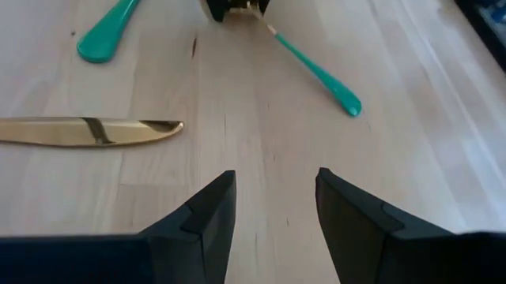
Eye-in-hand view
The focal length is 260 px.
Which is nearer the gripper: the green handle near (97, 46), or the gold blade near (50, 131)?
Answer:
The gold blade
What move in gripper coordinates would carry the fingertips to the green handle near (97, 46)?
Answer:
12.0 cm left / 5.6 cm up / 9.5 cm forward
